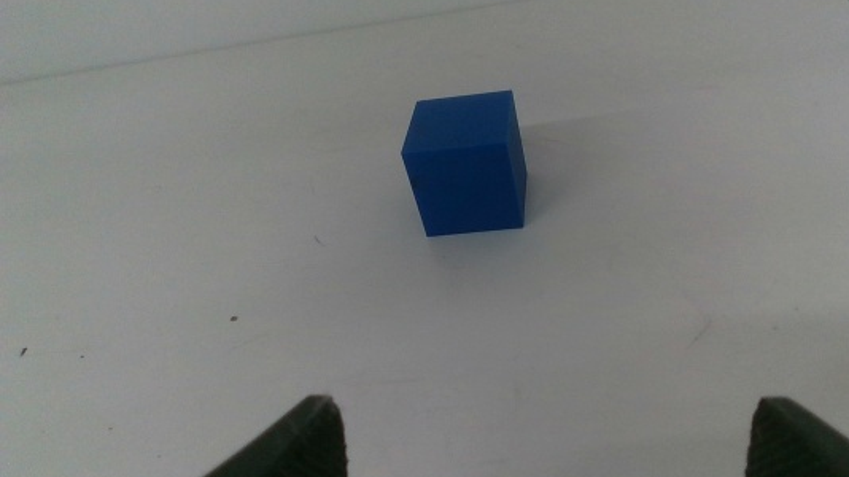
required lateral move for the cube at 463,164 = Left.
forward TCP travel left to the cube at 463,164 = 22.9 cm.
